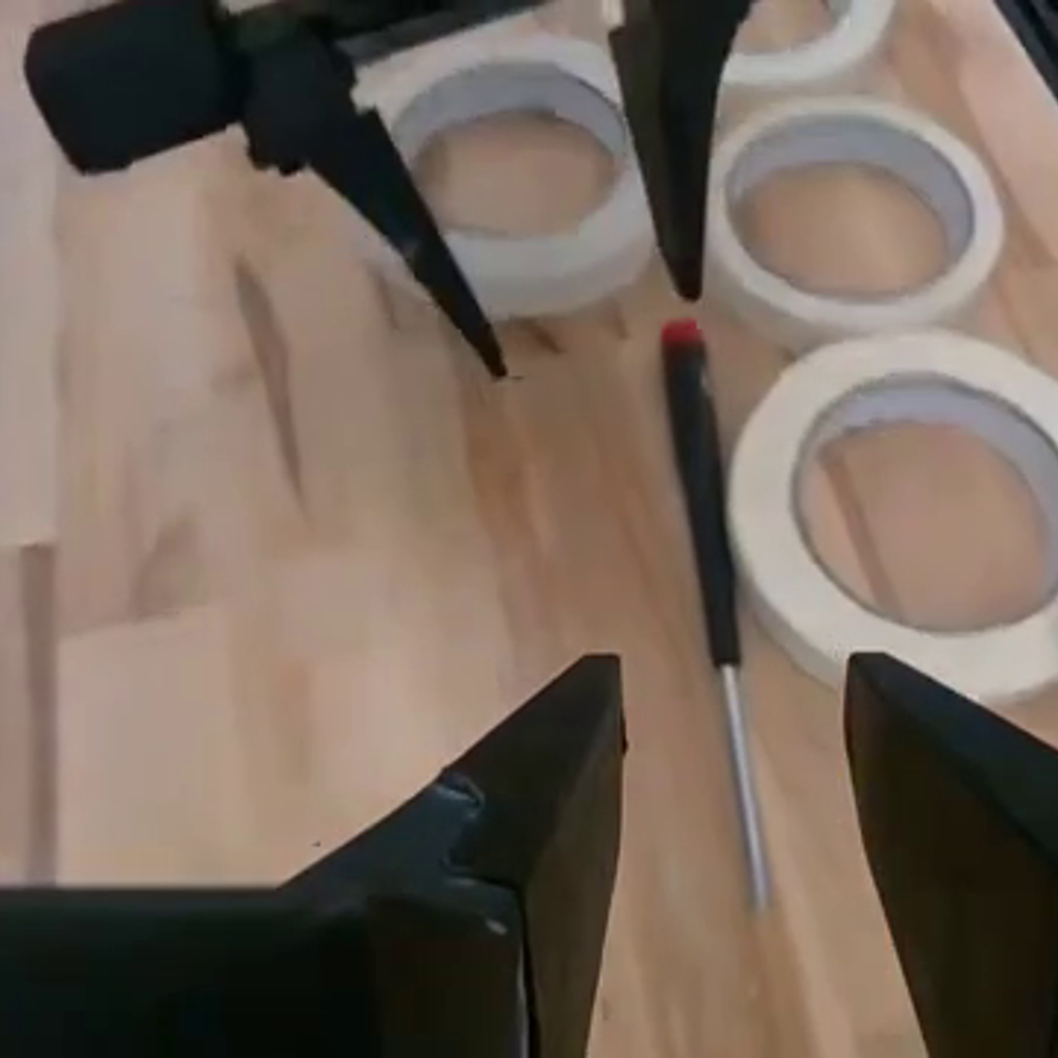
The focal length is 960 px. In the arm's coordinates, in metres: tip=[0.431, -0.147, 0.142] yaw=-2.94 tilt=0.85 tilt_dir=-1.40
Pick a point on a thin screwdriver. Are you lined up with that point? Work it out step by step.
Thin screwdriver: at (715, 589)
Where the gripper would land if lowered vertically: (682, 896)
Error right in the image ≈ 0.010 m
Error up in the image ≈ 0.080 m
Image right, in the arm's axes = (cos(yaw), sin(yaw)) = (cos(-2.94), sin(-2.94)) = (-0.980, -0.200)
Image up, in the arm's axes = (-sin(yaw), cos(yaw)) = (0.200, -0.980)
Move = error right * image right + error up * image up = 0.010 * (-0.980, -0.200) + 0.080 * (0.200, -0.980) = (0.006, -0.080) m
Target = tip + move = (0.431, -0.147) + (0.006, -0.080) = (0.437, -0.227) m
Length of the move = sqrt(0.006^2 + (-0.080)^2) = 0.080 m
Lined up (within 0.02 m)? 0.080 >= 0.02, so no
